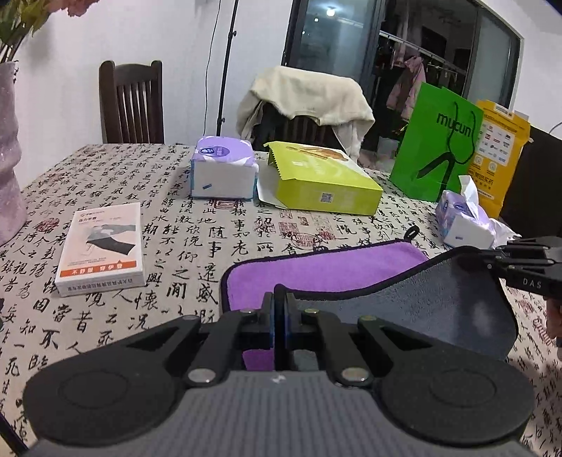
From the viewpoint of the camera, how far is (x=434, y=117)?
452 millimetres

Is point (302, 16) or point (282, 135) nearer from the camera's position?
point (282, 135)

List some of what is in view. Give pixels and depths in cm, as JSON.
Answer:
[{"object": "towel", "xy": [323, 267], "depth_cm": 29.1}, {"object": "table", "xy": [197, 225], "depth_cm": 32.6}, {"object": "white box", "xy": [102, 246], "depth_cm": 22.9}]

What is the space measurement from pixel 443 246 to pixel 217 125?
4.939ft

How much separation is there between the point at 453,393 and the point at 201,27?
1.723 m

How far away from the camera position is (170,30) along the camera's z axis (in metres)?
0.853

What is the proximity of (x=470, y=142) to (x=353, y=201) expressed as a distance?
0.377 meters

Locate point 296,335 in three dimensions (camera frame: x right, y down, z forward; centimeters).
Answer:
(0.6, 3.6, 8.9)

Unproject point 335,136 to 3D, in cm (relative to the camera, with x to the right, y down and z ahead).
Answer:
(29.6, -51.5, 130.2)

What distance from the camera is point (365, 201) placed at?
410mm

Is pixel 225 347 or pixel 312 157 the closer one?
pixel 225 347

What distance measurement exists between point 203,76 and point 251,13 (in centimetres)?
54.5

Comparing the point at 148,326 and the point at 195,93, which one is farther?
the point at 195,93

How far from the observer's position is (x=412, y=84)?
6.991 ft

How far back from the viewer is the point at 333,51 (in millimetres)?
1619

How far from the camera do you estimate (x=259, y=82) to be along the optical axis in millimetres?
1096

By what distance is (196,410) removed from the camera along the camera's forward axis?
1.77 inches

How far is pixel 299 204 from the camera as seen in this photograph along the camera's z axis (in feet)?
1.301
